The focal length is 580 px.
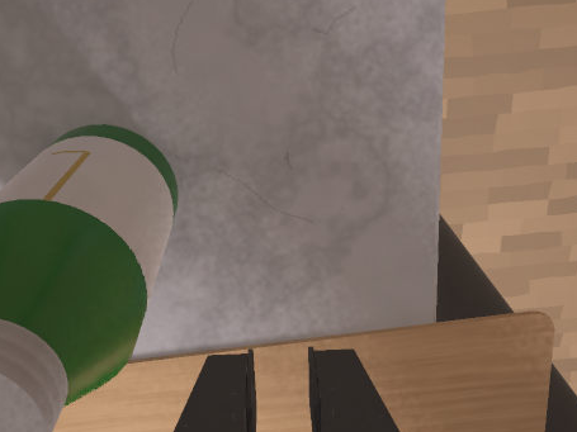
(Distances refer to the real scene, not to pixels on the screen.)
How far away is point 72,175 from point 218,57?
67mm

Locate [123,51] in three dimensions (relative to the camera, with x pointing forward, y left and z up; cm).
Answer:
(18.8, 5.4, 5.4)

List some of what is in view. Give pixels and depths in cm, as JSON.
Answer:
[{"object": "bottle", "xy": [33, 297], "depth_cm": 11.4}]

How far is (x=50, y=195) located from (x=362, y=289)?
0.13 metres

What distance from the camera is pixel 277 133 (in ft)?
0.66

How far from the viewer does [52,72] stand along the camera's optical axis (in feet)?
0.62

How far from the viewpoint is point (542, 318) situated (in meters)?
0.24

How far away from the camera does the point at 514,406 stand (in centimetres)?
25.5

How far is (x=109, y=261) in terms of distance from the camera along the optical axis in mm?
128

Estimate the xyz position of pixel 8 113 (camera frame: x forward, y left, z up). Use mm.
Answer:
(193, 95, 35)

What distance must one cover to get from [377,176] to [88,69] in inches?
4.18

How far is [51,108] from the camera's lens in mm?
193

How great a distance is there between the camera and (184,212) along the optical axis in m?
0.21

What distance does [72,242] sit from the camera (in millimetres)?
125
